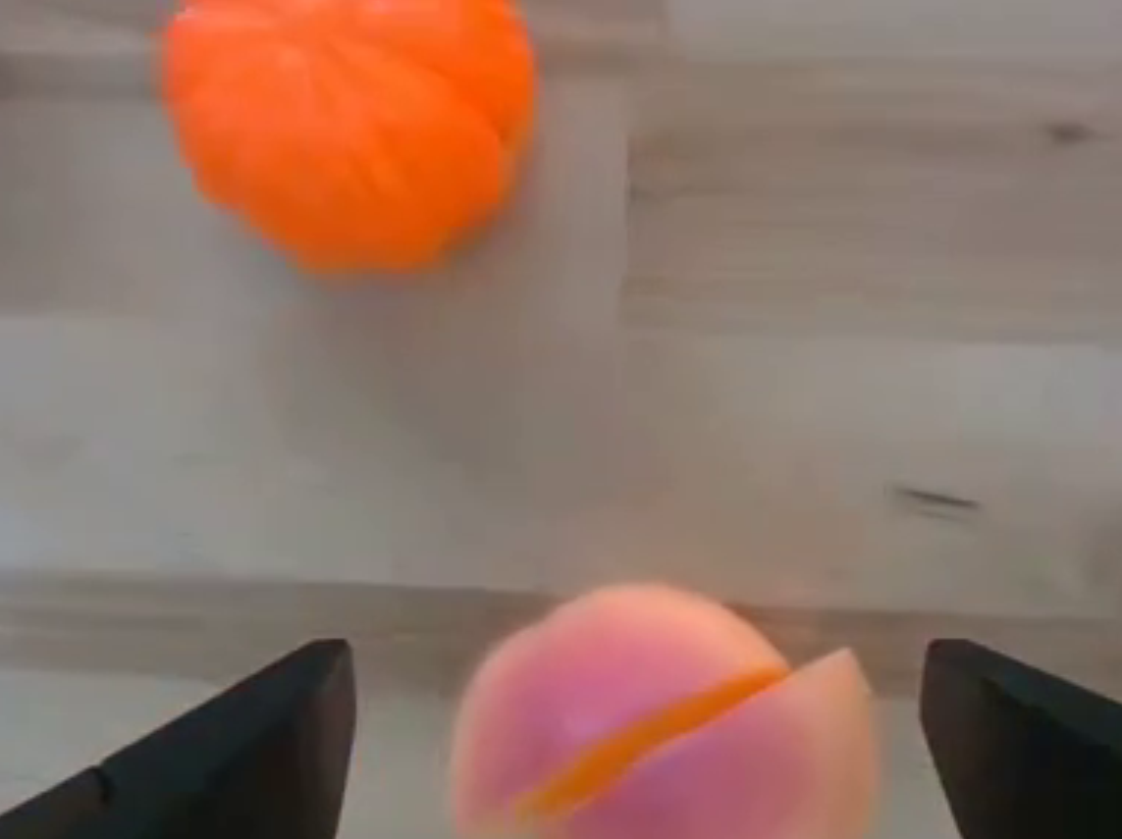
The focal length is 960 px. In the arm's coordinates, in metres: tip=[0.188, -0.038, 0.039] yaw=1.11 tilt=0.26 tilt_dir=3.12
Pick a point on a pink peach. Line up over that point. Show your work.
Pink peach: pixel (667, 760)
Going straight down, the gripper lands at: (676, 595)
Gap right in the picture ≈ -0.001 m
Gap up in the picture ≈ -0.024 m
Picture right, in the arm's axes = (cos(yaw), sin(yaw)) = (cos(1.11), sin(1.11)) = (0.445, 0.896)
Picture up, in the arm's axes = (-sin(yaw), cos(yaw)) = (-0.896, 0.445)
Move = gap right × picture right + gap up × picture up = -0.001 × (0.445, 0.896) + (-0.024) × (-0.896, 0.445) = (0.021, -0.012) m
New position = tip + move = (0.188, -0.038) + (0.021, -0.012) = (0.209, -0.050) m
Length of the move = √(0.021² + (-0.012)²) = 0.024 m
Lined up before the move (within 0.02 m)? 0.024 ≥ 0.02, so no
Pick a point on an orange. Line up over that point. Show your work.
Orange: pixel (351, 119)
Going straight down, the gripper lands at: (676, 595)
Gap right in the picture ≈ -0.041 m
Gap up in the picture ≈ 0.068 m
Picture right, in the arm's axes = (cos(yaw), sin(yaw)) = (cos(1.11), sin(1.11)) = (0.445, 0.896)
Picture up, in the arm's axes = (-sin(yaw), cos(yaw)) = (-0.896, 0.445)
Move = gap right × picture right + gap up × picture up = -0.041 × (0.445, 0.896) + 0.068 × (-0.896, 0.445) = (-0.079, -0.006) m
New position = tip + move = (0.188, -0.038) + (-0.079, -0.006) = (0.109, -0.044) m
Length of the move = √((-0.079)² + (-0.006)²) = 0.079 m
Lined up before the move (within 0.02 m)? 0.079 ≥ 0.02, so no
